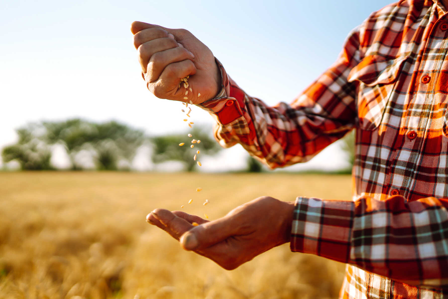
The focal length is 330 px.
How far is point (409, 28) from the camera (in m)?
0.541
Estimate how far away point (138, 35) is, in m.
0.443
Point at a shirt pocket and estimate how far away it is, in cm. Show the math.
Position in the image: (374, 87)
Opposite edges: (364, 129), (382, 57)
Apparent size = √((382 − 364)² + (129 − 57)²) = 74 px
True size ≈ 12.5 cm
Distance from the camera = focal length × true size / apparent size = 330 × 12.5 / 74 = 55.7 cm
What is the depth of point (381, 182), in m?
0.494
